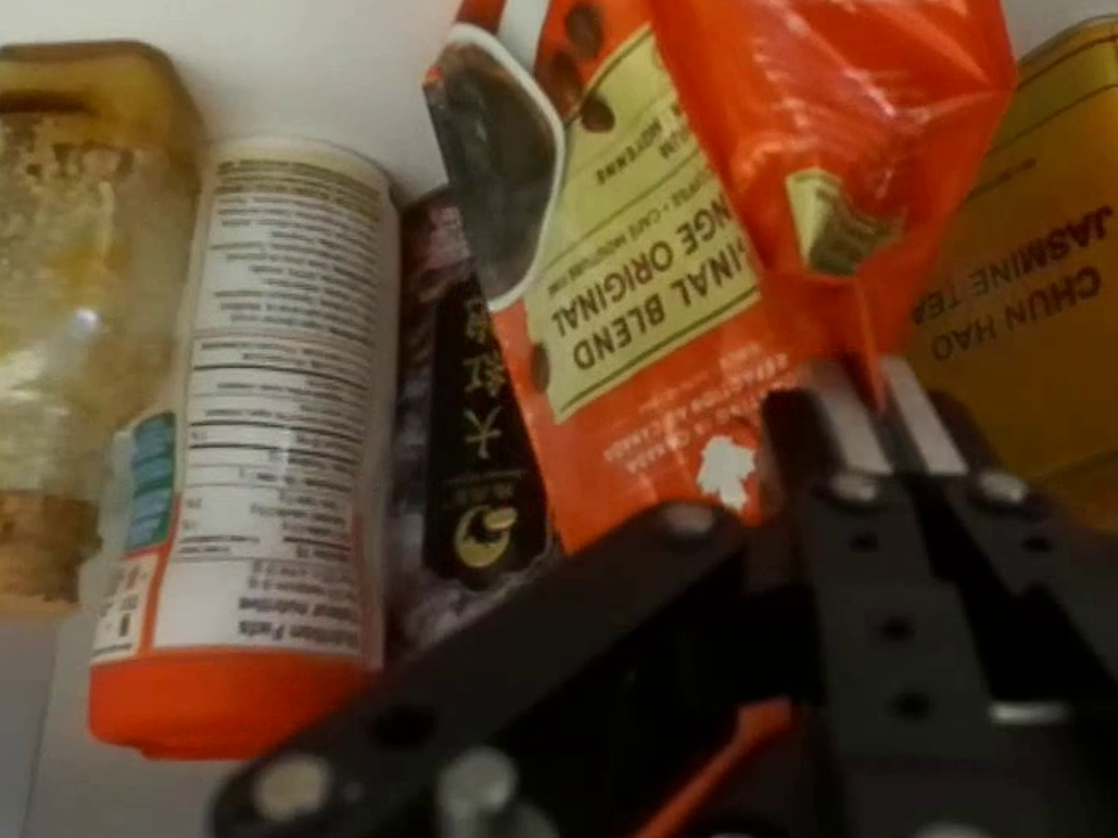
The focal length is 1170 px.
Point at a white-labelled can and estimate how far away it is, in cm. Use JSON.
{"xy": [252, 408], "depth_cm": 25.6}
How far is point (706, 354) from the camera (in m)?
0.175
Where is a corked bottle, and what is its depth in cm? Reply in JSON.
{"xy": [56, 313], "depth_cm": 23.2}
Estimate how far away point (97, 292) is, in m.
0.236
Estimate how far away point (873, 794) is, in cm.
7.8
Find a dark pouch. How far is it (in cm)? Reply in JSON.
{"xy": [470, 422], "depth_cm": 28.0}
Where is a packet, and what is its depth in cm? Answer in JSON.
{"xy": [636, 327], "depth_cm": 18.3}
